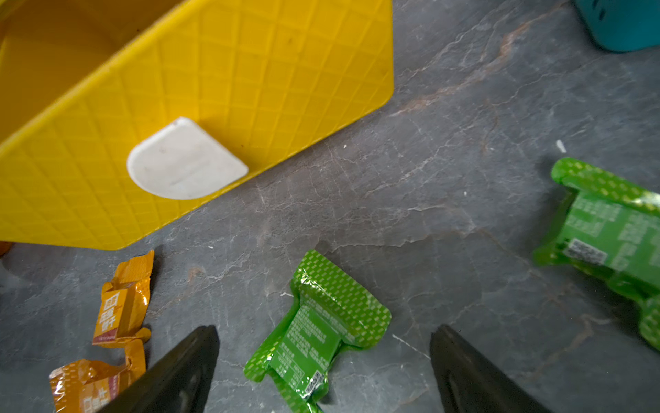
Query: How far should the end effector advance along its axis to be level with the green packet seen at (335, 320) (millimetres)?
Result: The green packet seen at (335, 320): 41 millimeters.
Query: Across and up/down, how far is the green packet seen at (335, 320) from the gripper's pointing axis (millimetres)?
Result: Shift 7 millimeters to the right and 41 millimeters down.
